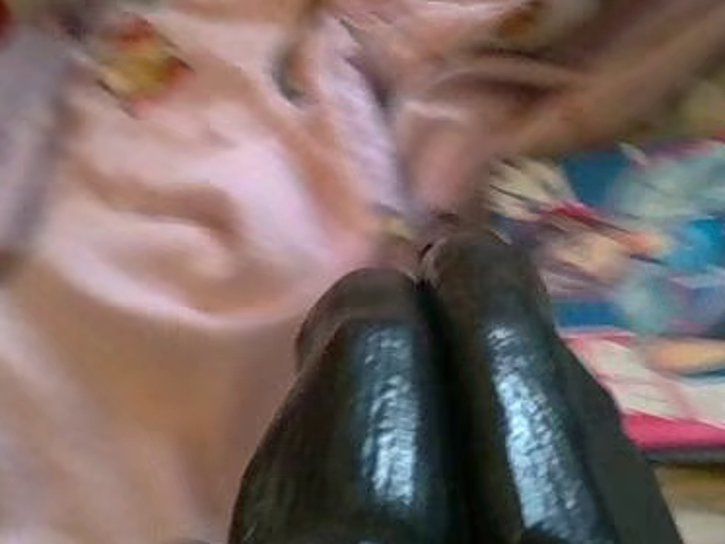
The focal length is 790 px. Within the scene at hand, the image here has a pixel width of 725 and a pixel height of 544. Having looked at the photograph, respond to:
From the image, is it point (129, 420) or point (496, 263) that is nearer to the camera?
point (496, 263)

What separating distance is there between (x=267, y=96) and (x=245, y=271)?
0.682ft

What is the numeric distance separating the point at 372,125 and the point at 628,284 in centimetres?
13.0

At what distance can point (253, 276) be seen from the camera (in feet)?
0.950

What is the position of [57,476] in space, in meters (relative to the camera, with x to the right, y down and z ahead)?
(-0.112, 0.076, 0.290)

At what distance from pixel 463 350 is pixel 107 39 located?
626 millimetres

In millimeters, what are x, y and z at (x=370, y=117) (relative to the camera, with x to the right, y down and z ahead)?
(4, -69, 351)

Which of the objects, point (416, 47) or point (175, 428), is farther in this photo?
point (416, 47)

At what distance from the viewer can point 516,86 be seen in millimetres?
368

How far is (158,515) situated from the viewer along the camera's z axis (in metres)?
0.276

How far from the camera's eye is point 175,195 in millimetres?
348

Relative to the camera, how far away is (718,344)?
276 millimetres

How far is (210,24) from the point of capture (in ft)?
1.886

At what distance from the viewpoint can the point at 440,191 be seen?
338mm

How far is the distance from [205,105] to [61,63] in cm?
21.6

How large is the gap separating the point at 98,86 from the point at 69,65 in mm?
75

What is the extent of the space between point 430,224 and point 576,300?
0.068 metres

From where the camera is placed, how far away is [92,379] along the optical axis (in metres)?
0.303

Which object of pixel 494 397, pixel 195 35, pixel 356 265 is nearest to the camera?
pixel 494 397

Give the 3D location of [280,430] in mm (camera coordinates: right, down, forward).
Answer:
(-7, 14, 67)

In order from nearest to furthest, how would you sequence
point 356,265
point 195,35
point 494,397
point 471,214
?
point 494,397 → point 356,265 → point 471,214 → point 195,35

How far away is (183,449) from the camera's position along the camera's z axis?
0.926 feet
